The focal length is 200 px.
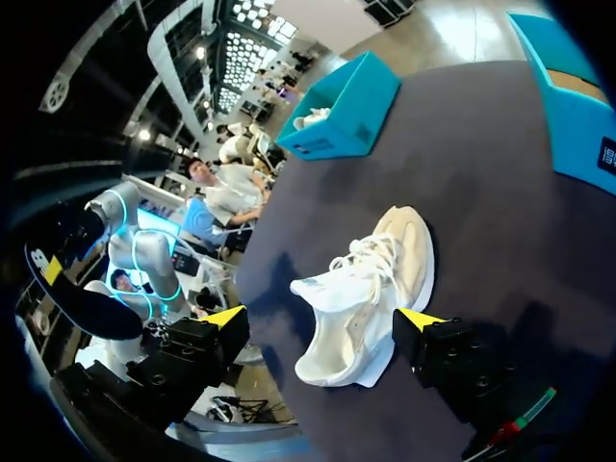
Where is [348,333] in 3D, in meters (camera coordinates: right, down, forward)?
(0.029, 0.104, 0.198)

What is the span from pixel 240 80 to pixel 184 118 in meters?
2.489

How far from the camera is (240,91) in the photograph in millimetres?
5635

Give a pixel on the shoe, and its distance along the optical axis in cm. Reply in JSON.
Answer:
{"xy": [372, 289], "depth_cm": 21.4}

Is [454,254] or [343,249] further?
[343,249]

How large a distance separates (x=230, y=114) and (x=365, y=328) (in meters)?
7.991

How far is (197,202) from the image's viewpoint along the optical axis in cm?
270.6

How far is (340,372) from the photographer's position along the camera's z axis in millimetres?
208

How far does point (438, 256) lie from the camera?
256 mm

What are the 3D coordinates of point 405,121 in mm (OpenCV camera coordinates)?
(196, -267, 388)

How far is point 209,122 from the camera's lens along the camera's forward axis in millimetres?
5841

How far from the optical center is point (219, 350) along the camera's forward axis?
0.241ft

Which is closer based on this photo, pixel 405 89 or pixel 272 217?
pixel 405 89

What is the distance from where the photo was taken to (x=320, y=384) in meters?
0.208

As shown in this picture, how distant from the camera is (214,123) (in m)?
5.944

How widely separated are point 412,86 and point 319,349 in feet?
2.099

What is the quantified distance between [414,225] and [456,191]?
0.344 feet

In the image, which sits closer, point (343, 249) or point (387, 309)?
point (387, 309)
